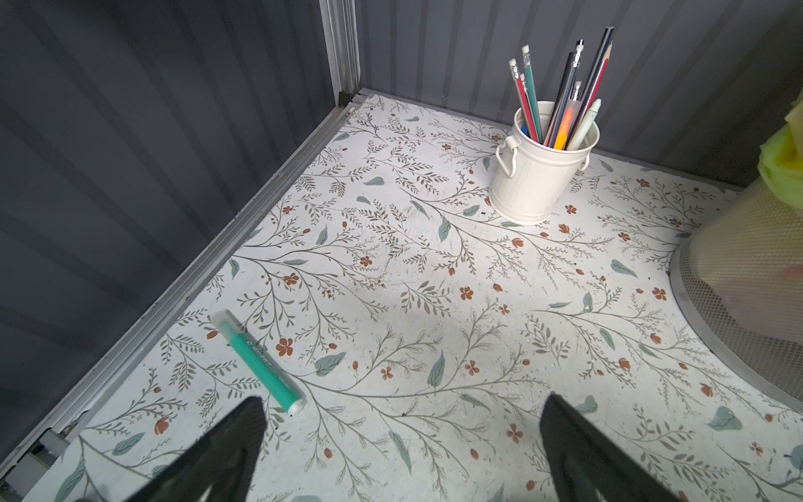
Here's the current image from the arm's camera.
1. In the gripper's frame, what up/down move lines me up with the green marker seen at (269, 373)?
132 mm down
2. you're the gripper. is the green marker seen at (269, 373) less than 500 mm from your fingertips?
yes
